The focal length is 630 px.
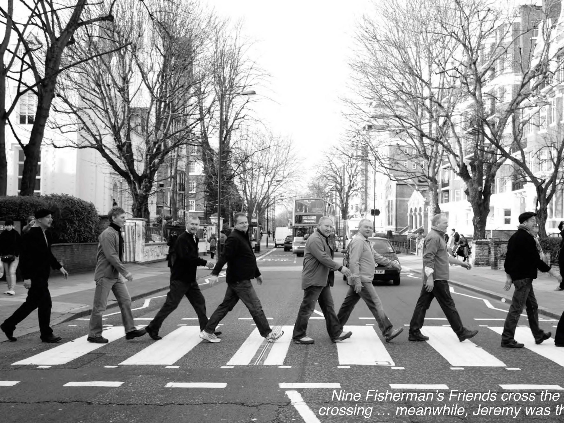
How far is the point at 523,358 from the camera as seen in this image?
752 centimetres

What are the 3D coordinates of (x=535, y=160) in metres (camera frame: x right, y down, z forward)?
(16.59, -3.36, 40.62)

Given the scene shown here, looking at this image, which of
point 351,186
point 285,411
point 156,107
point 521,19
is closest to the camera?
point 285,411

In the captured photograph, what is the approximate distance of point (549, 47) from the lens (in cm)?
2484

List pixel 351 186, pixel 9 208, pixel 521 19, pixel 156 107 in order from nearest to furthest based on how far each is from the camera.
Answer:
pixel 9 208 < pixel 156 107 < pixel 521 19 < pixel 351 186

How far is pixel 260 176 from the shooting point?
6298 centimetres

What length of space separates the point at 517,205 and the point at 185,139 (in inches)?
1064

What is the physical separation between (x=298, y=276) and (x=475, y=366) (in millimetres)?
16859

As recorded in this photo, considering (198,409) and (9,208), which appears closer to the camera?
(198,409)

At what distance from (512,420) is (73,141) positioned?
29.8 meters

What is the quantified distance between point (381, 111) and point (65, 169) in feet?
79.5

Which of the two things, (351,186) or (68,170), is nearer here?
(68,170)

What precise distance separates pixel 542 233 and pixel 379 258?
59.3ft

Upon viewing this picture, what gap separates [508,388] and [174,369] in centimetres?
349

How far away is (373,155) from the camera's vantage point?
3423cm

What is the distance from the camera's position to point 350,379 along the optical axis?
249 inches

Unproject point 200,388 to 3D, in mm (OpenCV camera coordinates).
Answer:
(-773, 1686, 6018)

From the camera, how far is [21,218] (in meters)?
19.1

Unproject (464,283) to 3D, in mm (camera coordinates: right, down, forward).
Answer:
(5726, 2264, 19552)

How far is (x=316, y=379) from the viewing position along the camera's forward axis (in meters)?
6.35

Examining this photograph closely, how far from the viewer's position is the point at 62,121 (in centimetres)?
4280

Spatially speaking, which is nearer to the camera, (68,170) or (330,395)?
(330,395)

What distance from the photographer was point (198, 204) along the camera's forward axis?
7048 centimetres
